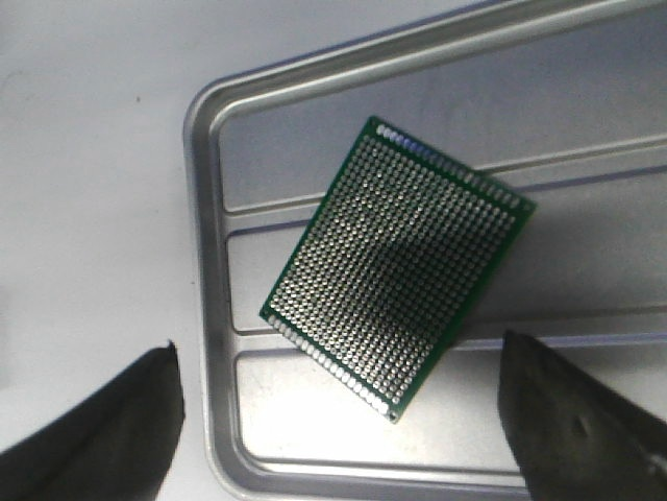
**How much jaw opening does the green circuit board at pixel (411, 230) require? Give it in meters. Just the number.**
0.060

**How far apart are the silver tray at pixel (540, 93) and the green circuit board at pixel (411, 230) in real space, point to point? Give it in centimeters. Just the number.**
5.6

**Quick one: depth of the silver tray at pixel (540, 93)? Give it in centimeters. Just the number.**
15.4

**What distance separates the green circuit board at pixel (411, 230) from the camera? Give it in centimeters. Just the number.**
16.6

